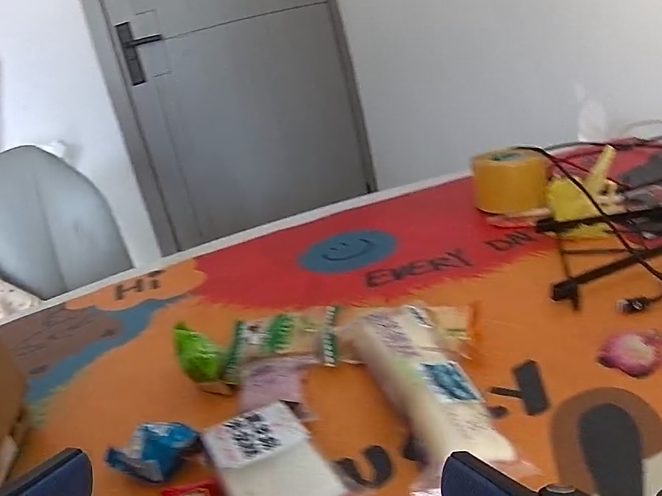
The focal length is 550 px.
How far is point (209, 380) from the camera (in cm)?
36.6
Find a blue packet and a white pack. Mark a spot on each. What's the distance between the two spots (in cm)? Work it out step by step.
Blue packet: pixel (149, 451), depth ≈ 30.0 cm
White pack: pixel (277, 475), depth ≈ 25.7 cm
Difference in the image plane ≈ 7.0 cm
Depth difference = 30.0 - 25.7 = 4.3 cm
Straight-line distance = √(difference in the image plane² + depth difference²) = √(7.0² + 4.3²) = 8.2 cm
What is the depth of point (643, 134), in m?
0.660
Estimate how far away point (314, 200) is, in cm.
213.4
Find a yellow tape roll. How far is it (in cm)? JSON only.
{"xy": [506, 180], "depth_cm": 49.2}
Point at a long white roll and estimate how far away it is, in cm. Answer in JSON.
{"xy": [432, 391], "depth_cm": 26.1}
